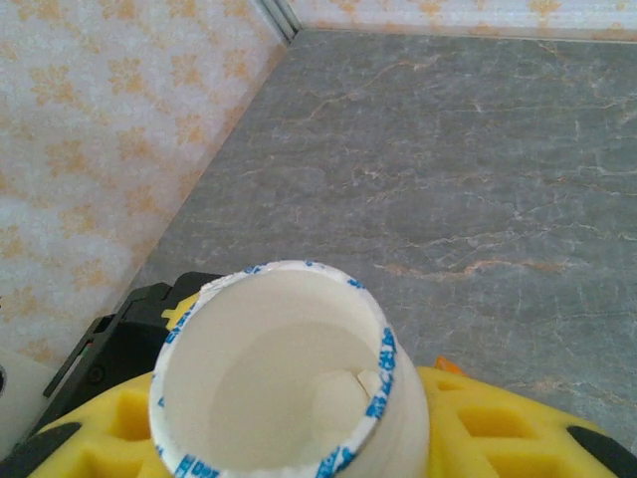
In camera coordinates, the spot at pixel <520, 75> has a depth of 43cm.
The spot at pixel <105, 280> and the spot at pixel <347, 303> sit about 68cm from each other.
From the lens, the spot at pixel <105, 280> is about 64cm away.
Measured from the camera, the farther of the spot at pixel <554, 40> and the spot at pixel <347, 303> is the spot at pixel <554, 40>.
